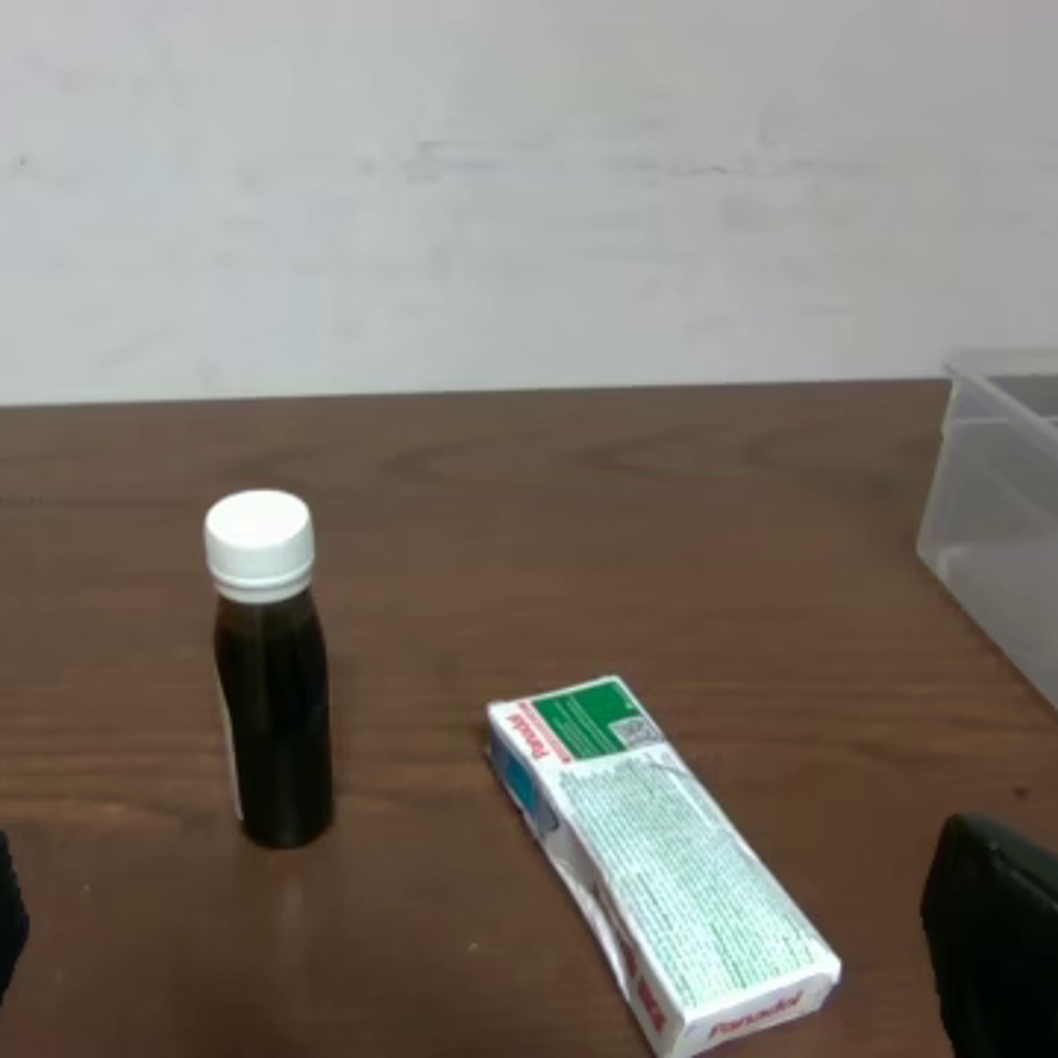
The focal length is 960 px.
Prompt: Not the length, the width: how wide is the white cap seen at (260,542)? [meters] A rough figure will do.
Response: approximately 0.03 meters

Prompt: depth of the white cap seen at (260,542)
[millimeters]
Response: approximately 255 millimeters

